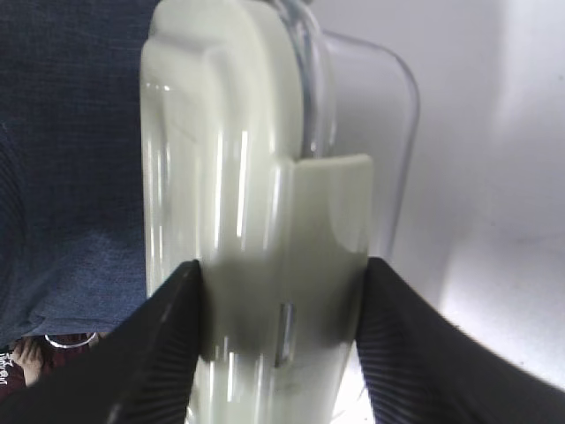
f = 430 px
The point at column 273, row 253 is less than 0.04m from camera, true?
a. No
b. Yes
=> a. No
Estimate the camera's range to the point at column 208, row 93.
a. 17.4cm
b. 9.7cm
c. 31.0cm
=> b. 9.7cm
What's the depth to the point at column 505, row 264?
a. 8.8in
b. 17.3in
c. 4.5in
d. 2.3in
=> c. 4.5in
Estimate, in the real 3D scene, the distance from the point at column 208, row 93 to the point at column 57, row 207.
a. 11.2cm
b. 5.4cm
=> a. 11.2cm
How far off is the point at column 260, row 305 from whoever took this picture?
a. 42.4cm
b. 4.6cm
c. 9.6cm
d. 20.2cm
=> c. 9.6cm
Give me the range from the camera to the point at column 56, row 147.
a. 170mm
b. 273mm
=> a. 170mm
